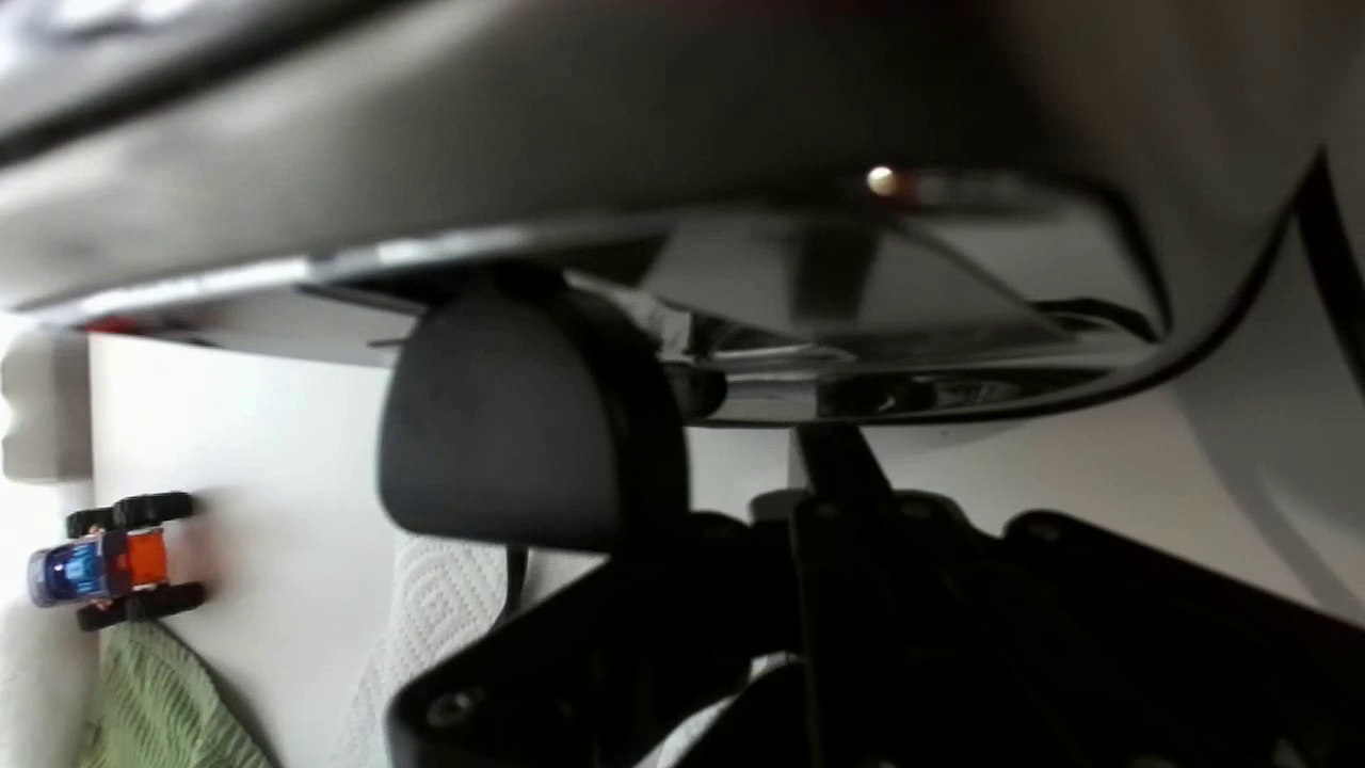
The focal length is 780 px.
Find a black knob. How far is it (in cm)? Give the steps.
Pixel: (501, 427)
Edge pixels: (525, 546), (552, 280)
Apparent size = sqrt((552 - 525)^2 + (546 - 280)^2) = 267 px
Physical size: about 2.8 cm
Depth = focal length * physical size / apparent size = 780 * 2.8 / 267 = 8.2 cm
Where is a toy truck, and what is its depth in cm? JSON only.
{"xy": [116, 560], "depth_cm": 30.6}
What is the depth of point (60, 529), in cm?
38.8
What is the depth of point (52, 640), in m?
0.362
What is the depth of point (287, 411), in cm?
31.4
